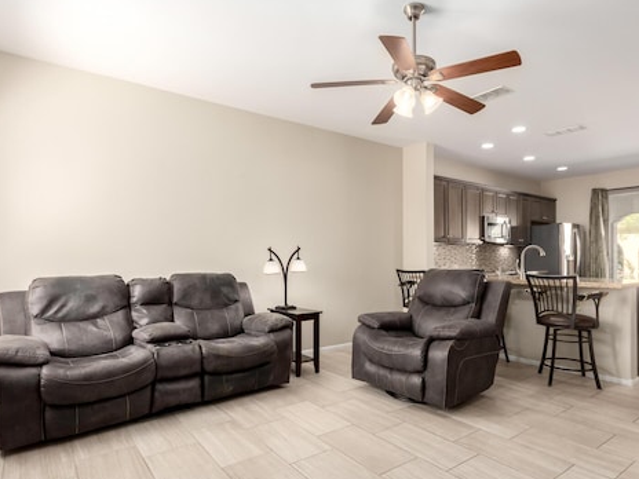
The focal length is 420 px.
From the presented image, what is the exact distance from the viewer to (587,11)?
2507mm

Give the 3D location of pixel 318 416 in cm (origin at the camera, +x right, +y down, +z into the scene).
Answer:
(0, 127, 298)

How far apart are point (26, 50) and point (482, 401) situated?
174 inches

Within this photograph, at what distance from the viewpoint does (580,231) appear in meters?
7.28

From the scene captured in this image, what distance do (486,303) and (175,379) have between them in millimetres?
2467

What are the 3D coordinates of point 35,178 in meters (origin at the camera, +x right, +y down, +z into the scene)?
(-2.20, -0.47, 3.59)

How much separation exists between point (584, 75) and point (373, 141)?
106 inches

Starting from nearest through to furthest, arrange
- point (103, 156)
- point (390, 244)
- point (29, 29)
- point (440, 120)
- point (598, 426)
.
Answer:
point (598, 426) < point (29, 29) < point (103, 156) < point (440, 120) < point (390, 244)

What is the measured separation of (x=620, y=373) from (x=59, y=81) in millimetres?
5418

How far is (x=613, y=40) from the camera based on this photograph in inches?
111

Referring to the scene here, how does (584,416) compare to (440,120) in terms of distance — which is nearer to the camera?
(584,416)

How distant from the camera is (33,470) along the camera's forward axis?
2.38m

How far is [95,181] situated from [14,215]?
62cm

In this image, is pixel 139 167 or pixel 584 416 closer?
pixel 584 416

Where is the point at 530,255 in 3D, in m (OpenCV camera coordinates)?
(3.89, 0.29, 7.30)

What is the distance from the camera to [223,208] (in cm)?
443

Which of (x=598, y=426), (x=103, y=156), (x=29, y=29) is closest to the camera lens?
(x=598, y=426)

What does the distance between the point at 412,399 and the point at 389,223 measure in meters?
2.93

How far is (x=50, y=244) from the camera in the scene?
11.9 feet

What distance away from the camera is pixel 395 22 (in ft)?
9.08

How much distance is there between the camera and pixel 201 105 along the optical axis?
4.35m

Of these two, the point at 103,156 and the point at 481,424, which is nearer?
the point at 481,424

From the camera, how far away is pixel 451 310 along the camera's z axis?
11.5ft
